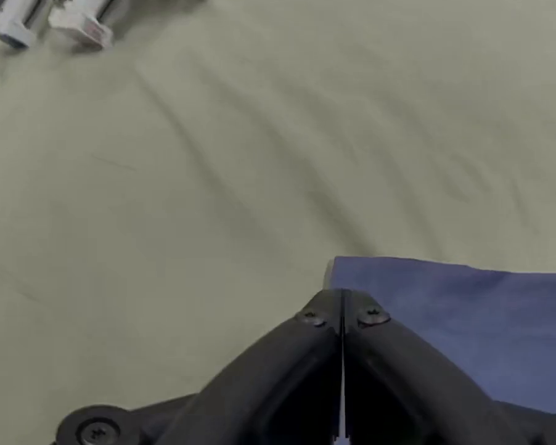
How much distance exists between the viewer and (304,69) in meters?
0.302

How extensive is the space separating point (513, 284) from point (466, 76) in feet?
0.709

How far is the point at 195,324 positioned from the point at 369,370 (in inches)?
5.16

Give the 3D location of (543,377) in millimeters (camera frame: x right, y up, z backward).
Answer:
(136, -96, -145)

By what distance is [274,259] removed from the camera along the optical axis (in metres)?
0.209

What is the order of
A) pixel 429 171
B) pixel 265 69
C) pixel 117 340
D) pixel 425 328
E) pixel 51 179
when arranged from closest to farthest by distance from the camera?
pixel 425 328, pixel 117 340, pixel 429 171, pixel 51 179, pixel 265 69

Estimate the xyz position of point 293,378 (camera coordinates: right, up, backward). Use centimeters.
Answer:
(0.2, -3.7, -7.9)

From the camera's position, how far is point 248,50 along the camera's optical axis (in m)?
0.329

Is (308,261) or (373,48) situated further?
(373,48)

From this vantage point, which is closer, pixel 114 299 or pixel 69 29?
pixel 114 299

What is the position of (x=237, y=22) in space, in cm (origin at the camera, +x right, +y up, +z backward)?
(-5.6, 23.0, -36.4)

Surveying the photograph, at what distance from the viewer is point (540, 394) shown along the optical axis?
0.138m

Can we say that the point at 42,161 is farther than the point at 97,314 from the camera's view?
Yes

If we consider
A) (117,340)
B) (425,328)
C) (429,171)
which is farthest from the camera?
(429,171)

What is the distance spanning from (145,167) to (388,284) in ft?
0.624

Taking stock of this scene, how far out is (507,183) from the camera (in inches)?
8.52

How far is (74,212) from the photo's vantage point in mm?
240

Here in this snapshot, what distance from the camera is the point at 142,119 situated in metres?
0.286

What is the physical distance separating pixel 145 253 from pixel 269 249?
8.0 centimetres

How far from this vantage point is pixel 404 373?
2.82 inches

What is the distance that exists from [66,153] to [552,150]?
420mm

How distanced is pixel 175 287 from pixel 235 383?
0.141m

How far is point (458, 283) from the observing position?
0.603 ft
